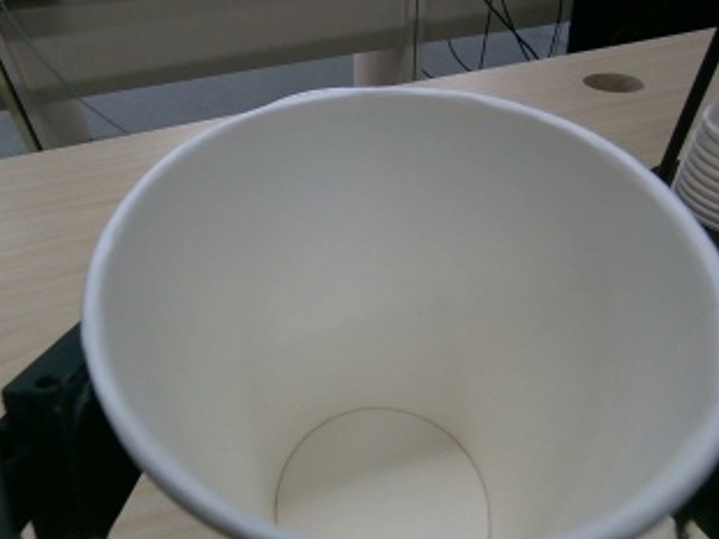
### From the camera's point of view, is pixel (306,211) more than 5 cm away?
Yes.

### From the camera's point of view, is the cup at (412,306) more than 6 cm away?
Yes.

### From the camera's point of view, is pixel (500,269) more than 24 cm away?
No.

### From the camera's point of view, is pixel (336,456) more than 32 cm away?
No.

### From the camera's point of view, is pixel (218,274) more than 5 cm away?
Yes.

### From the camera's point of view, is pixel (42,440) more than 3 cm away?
Yes.

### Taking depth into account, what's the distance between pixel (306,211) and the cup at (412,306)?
4.0 cm.

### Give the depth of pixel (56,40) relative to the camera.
130.9 cm.

